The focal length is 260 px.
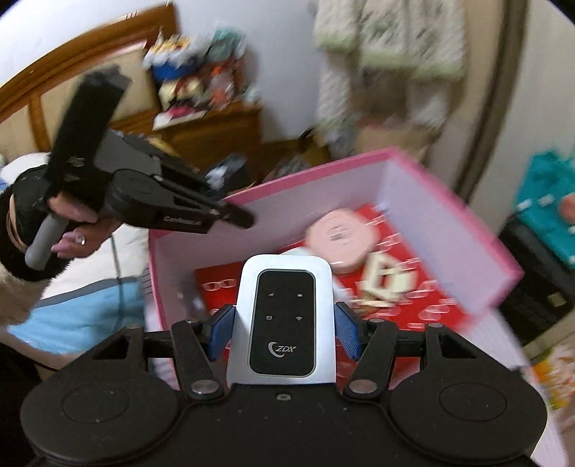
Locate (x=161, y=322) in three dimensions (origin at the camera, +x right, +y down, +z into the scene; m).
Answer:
(-0.085, 0.051, 0.167)

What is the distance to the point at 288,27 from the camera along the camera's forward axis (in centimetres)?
104.9

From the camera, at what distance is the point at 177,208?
0.552 feet

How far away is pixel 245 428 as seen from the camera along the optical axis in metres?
0.045

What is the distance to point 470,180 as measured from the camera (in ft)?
2.841

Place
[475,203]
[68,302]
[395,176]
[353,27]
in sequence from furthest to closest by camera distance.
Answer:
[475,203] > [353,27] > [68,302] > [395,176]

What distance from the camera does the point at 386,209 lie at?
1.138 ft

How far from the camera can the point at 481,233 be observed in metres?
0.213

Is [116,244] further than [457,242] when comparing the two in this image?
Yes

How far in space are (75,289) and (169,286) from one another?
24.25 inches

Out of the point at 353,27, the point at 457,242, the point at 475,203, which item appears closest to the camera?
the point at 457,242

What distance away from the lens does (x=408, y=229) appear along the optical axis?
0.315 m

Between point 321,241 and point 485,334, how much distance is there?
0.248 m

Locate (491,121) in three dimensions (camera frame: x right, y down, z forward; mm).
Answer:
(738, -451, 655)

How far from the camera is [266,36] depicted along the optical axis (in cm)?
106.8

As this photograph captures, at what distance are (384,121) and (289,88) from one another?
63.2 centimetres

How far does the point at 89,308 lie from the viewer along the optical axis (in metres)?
0.548

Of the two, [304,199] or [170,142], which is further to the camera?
[170,142]

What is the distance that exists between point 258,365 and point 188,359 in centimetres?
5.0

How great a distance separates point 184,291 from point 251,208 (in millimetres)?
114

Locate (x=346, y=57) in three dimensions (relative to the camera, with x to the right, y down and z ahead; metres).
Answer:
(0.218, -0.664, 0.735)

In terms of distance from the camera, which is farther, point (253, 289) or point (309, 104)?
point (309, 104)

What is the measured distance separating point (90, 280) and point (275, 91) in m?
1.333
